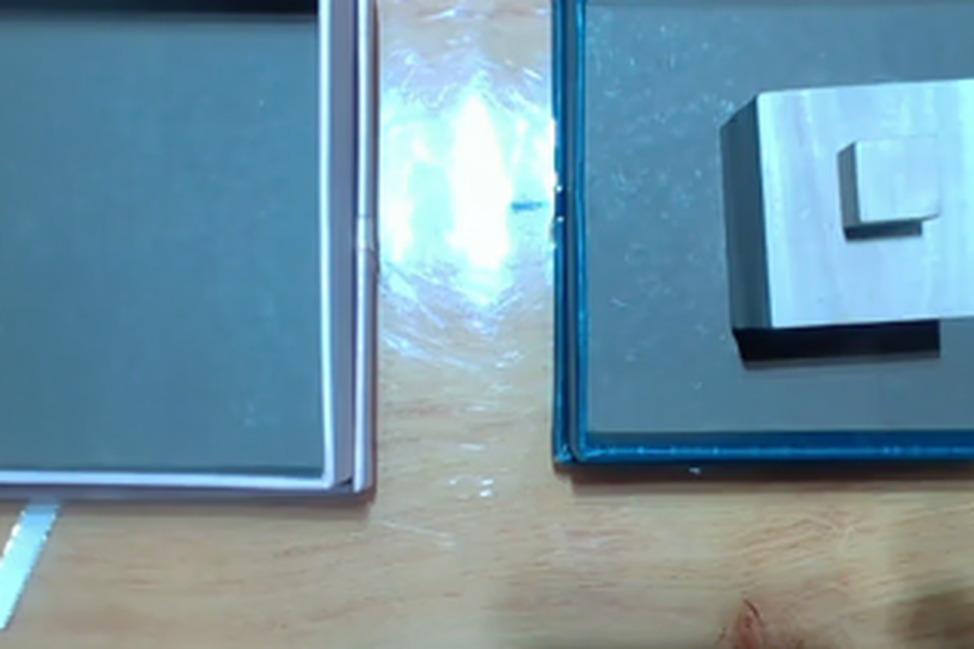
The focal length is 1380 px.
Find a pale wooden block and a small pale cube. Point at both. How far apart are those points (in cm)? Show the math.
Pale wooden block: pixel (859, 249), depth ≈ 35.8 cm
Small pale cube: pixel (892, 188), depth ≈ 34.0 cm
Gap across the image ≈ 1.3 cm
Depth gap = 35.8 - 34.0 = 1.8 cm
Distance = √(gap across the image² + depth gap²) = √(1.3² + 1.8²) = 2.2 cm
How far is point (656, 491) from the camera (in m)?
0.43
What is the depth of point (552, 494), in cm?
42.7
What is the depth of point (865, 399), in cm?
42.2
